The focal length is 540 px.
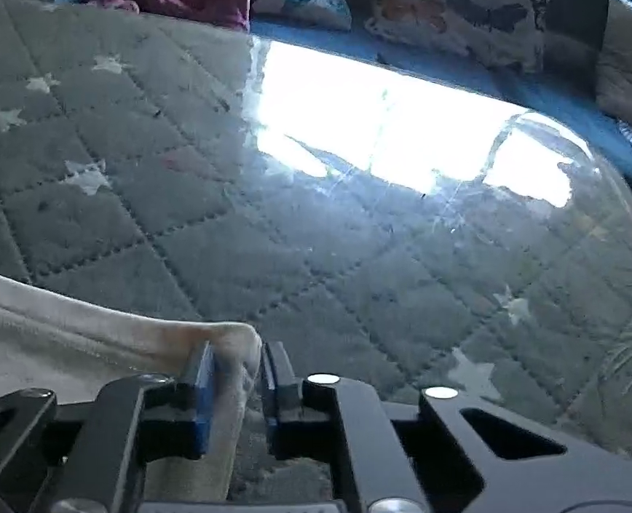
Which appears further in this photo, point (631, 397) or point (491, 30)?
point (491, 30)

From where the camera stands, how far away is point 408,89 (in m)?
0.397

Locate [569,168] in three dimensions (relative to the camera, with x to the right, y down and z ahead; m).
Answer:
(0.192, -0.062, 0.374)

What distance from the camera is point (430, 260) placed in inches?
10.21

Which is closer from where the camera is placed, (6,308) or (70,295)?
(6,308)

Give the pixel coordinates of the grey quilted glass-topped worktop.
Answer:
(237, 185)

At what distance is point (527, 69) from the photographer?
60.61 inches

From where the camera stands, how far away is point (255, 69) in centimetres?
36.1

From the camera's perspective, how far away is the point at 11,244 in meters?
0.201

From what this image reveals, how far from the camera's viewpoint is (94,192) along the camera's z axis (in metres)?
0.236

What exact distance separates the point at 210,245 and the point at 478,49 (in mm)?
1490

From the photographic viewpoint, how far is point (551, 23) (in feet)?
5.160

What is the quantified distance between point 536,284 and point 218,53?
263 millimetres

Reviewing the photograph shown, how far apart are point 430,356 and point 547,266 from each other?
10.9cm

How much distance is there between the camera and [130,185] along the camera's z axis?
245 mm

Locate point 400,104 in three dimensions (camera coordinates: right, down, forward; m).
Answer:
(0.062, -0.106, 0.372)

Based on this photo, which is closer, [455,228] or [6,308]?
[6,308]

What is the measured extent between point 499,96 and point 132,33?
1183mm
